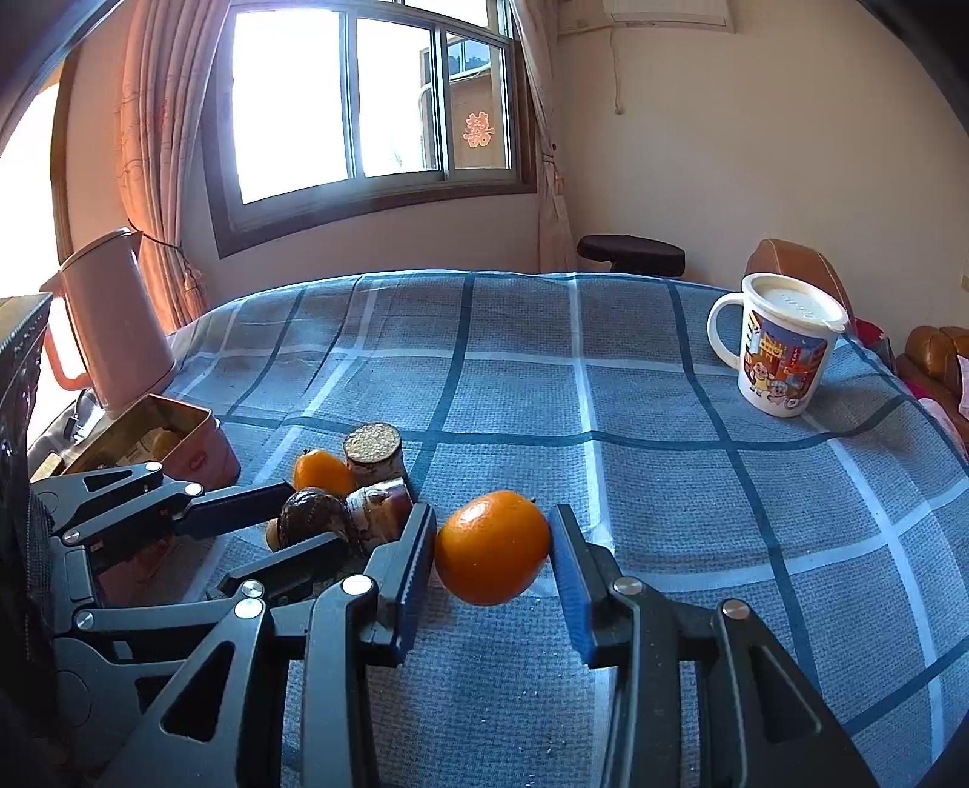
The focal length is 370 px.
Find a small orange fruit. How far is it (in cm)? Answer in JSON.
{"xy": [492, 545], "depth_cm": 10.3}
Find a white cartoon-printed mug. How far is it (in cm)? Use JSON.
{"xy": [792, 321], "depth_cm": 18.9}
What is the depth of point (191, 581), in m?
0.14
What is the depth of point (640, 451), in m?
0.22
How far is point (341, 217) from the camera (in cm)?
115.3
